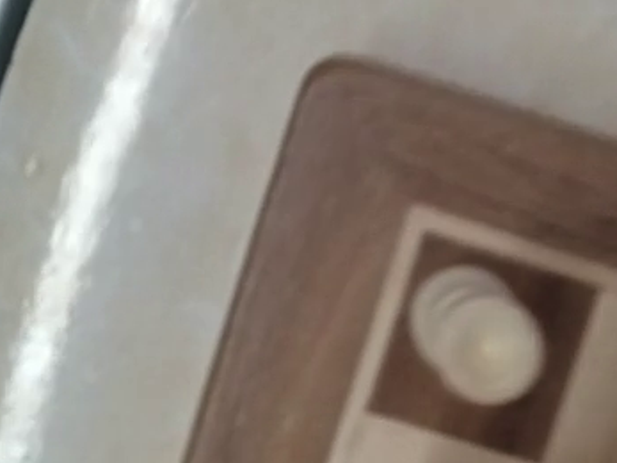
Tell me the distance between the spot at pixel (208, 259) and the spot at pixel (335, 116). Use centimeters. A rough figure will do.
4 cm
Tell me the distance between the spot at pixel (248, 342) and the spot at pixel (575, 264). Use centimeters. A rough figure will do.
5 cm
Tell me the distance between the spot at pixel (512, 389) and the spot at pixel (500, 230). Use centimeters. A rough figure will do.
4 cm
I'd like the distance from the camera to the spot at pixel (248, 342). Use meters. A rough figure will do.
0.14 m
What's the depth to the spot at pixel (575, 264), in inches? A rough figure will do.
6 in
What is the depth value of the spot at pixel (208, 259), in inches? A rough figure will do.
7 in
